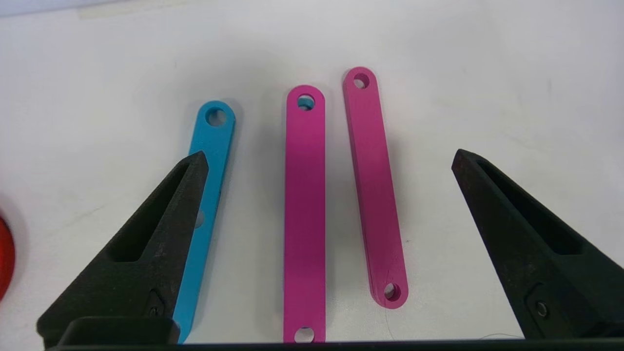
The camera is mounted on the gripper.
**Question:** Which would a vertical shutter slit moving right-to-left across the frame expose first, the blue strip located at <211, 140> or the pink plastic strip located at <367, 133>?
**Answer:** the pink plastic strip

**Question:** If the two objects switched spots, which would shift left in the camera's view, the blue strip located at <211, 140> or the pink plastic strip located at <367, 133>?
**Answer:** the pink plastic strip

